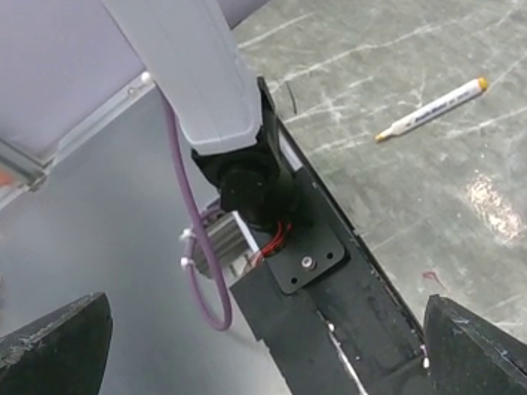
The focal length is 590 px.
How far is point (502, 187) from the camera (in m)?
0.50
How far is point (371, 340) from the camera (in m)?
0.49
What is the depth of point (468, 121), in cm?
53.8
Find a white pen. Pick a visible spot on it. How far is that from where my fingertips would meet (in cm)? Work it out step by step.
Where the fingertips would meet: pixel (263, 312), depth ≈ 14.9 cm
White pen: pixel (472, 89), depth ≈ 54.2 cm
Forward = object depth − fingertip depth = 54.2 − 14.9 = 39.3 cm
Right of the fingertips ≈ 18.1 cm
Down from the fingertips ≈ -15.8 cm
Distance = √(forward² + right² + down²) = √(39.3² + 18.1² + (-15.8)²) = 46.1 cm
